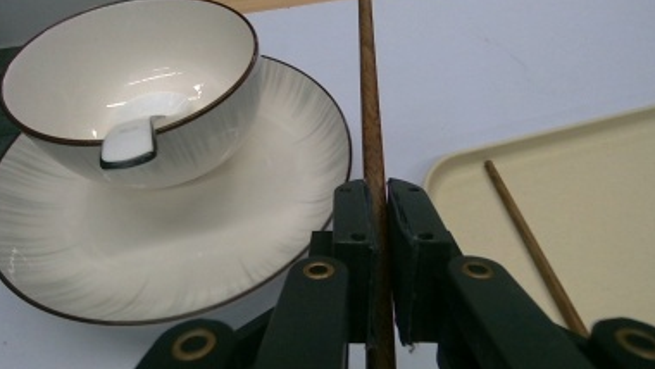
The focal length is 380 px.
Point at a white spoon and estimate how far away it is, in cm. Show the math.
Position in the image: (131, 142)
Opposite edges: (102, 142), (155, 142)
Apparent size = 155 - 102 = 53 px
Actual size: about 1.9 cm
Depth = focal length * actual size / apparent size = 380 * 1.9 / 53 = 13.6 cm
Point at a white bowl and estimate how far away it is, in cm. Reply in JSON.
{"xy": [128, 69], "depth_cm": 21.3}
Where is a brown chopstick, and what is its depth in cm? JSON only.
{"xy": [368, 87], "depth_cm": 11.4}
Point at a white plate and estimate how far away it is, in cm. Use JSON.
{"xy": [188, 242], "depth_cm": 19.4}
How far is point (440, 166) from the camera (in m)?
0.216
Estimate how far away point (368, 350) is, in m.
0.079
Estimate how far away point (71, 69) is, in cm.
19.4
